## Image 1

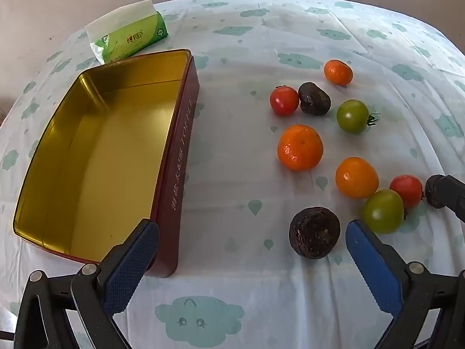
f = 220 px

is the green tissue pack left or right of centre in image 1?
left
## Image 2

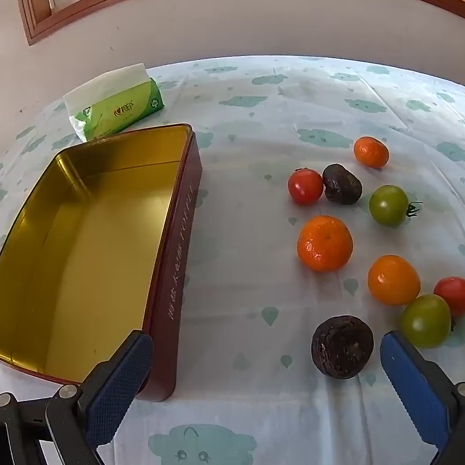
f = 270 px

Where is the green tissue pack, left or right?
left
